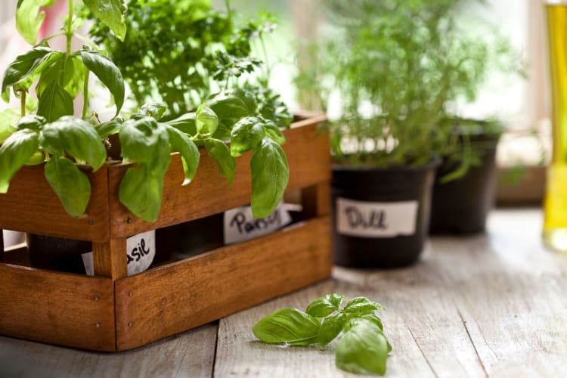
Q: how long the herb label card at (x=376, y=218) in real life
A: 0.08 meters
Q: Determine the physical width of the basil leaf at (x=268, y=177).
A: 0.03 meters
Q: Is the black plastic pot at (x=380, y=215) more than 0.2 meters in width?
A: no
Q: Quick one: depth of the black plastic pot at (x=380, y=215)?
A: 1.38 meters
